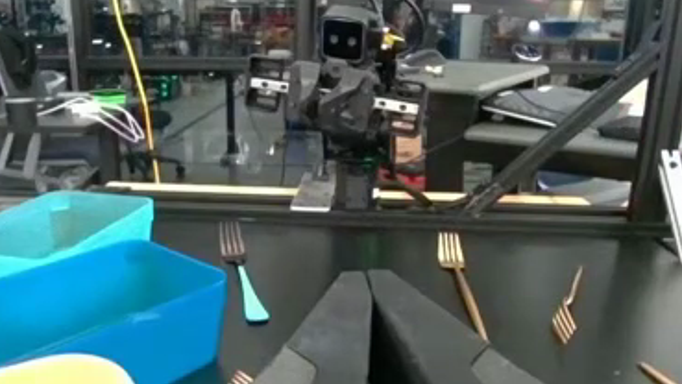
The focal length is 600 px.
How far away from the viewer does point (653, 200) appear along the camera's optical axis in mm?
735

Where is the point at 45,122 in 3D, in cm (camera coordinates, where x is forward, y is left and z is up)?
(202.9, 103.6, 24.2)

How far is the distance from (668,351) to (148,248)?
42.8 centimetres

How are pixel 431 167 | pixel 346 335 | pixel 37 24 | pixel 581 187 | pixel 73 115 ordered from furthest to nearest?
pixel 37 24, pixel 73 115, pixel 431 167, pixel 581 187, pixel 346 335

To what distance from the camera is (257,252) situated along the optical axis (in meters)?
0.658

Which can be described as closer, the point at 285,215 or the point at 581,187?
the point at 285,215

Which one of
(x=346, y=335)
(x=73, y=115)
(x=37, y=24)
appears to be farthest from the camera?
(x=37, y=24)

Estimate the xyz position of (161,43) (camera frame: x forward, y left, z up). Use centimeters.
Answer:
(345.4, 105.7, 87.3)

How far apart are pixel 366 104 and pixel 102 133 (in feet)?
5.886

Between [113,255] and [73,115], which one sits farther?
[73,115]

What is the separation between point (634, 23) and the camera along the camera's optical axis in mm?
3496

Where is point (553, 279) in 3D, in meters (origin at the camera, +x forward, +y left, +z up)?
(0.611, -0.211, -0.088)

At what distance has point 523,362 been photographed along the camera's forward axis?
0.460m

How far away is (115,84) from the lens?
3468mm

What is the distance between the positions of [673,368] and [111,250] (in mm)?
449

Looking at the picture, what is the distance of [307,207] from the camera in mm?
770

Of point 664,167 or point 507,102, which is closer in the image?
point 664,167

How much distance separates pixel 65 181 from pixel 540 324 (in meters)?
2.973

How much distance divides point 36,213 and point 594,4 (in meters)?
3.521

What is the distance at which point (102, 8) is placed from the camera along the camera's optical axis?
3410 millimetres

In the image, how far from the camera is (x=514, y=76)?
1302mm

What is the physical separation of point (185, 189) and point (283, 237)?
0.727 feet

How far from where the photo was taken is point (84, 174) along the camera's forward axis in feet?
9.832
